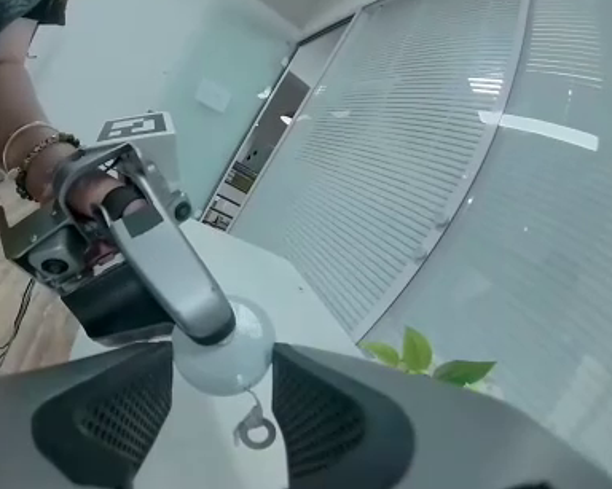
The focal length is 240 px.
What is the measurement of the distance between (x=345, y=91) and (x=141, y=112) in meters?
1.606

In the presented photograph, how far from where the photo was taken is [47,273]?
0.314 ft

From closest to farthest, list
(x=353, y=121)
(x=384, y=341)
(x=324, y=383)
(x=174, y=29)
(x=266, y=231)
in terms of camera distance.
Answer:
1. (x=324, y=383)
2. (x=384, y=341)
3. (x=353, y=121)
4. (x=266, y=231)
5. (x=174, y=29)

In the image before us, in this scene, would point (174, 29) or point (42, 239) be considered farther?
point (174, 29)

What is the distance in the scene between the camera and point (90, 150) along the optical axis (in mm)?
108

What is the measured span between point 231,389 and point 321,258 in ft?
2.505

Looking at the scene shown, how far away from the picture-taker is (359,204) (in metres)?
0.829

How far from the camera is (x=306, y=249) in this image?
91.8 centimetres

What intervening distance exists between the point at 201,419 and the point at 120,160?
0.253m

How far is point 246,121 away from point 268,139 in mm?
588

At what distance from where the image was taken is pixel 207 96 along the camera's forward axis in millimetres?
1718

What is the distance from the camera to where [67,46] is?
0.935 metres

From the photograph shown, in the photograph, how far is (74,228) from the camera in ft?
0.352

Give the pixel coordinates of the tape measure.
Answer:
[227, 341]

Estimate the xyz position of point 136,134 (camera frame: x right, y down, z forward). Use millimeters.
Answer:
(-116, -80, 131)

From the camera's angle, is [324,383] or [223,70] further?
[223,70]

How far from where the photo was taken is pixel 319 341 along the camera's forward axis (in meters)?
0.516

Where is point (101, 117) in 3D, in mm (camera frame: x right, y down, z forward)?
(-1600, -1071, 1322)
